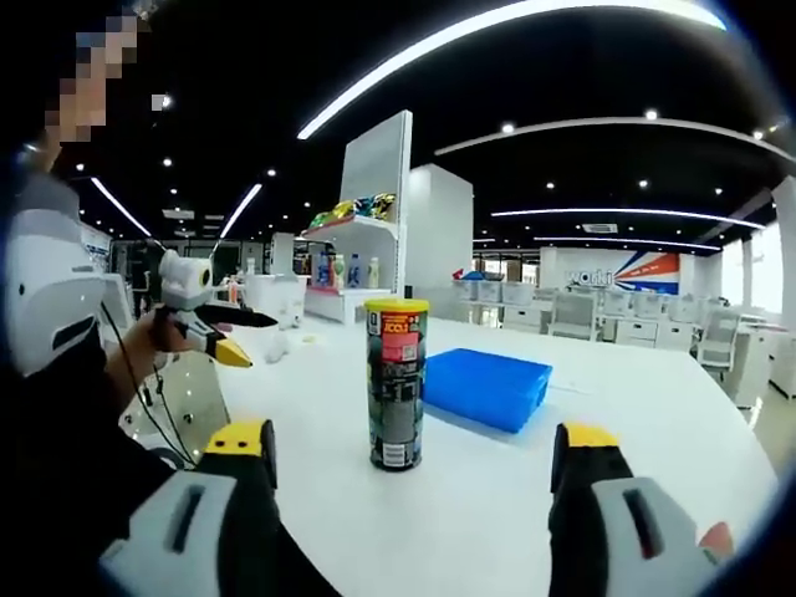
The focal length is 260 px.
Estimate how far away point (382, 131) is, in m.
1.544
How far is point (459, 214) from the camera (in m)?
3.698
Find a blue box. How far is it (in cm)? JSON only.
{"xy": [495, 391], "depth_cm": 37.2}
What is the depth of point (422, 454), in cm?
31.2
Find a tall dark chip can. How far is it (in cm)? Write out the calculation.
Position in the image: (396, 320)
Edge pixels: (368, 384), (423, 384)
Size in pixels = 423 - 368 = 55 px
True size ~ 5.8 cm
Depth = focal length * true size / size in pixels = 260 * 5.8 / 55 = 27.4 cm
